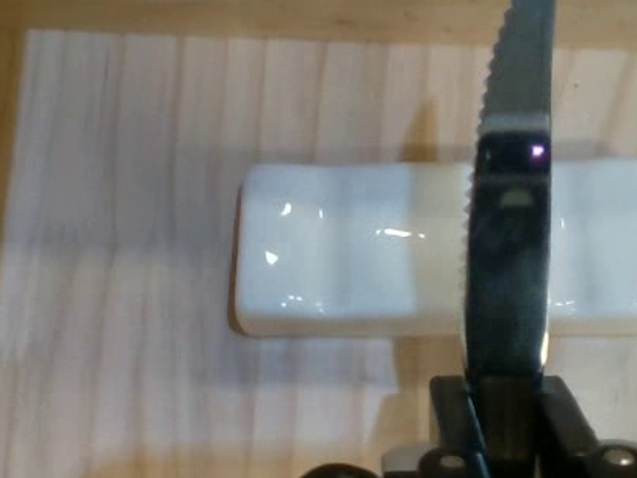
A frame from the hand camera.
Input: is pixel 19,375 closer than 20 centimetres to the camera
Answer yes or no.
Output: no
Input: Is there a serrated blade in view? Answer yes or no.
Output: yes
Input: distance the white rectangular holder at 346,264 and pixel 260,18
In centimeters, please. Roughly is fine. Write numbers in words.
Output: seven centimetres
